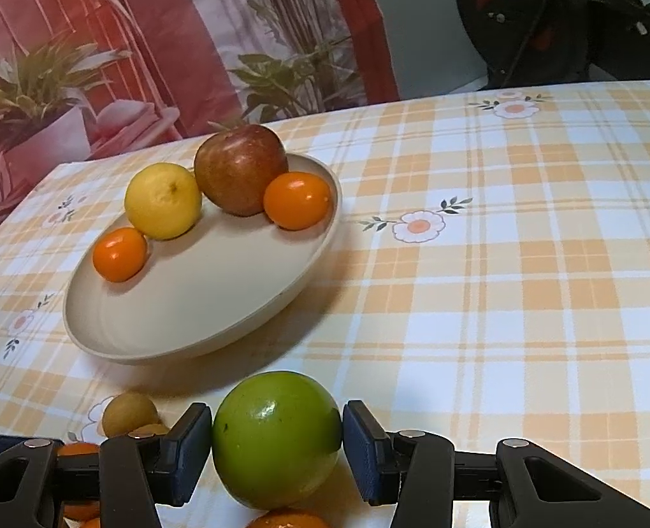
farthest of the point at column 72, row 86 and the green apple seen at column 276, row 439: the point at column 72, row 86
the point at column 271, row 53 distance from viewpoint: 83.3 cm
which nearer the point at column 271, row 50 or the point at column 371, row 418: the point at column 371, row 418
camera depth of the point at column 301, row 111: 92.0 cm
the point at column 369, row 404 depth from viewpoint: 20.1 cm
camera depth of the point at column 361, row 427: 11.5 cm
